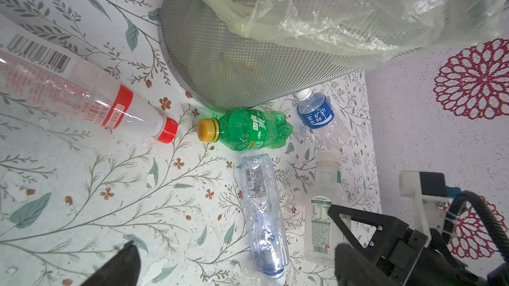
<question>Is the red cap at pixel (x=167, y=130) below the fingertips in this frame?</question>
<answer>No.</answer>
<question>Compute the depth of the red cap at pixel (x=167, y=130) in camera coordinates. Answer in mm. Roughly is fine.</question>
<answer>Roughly 250 mm.</answer>
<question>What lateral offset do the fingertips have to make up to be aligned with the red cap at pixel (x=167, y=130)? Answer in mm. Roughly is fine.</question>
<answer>Left by 90 mm.</answer>
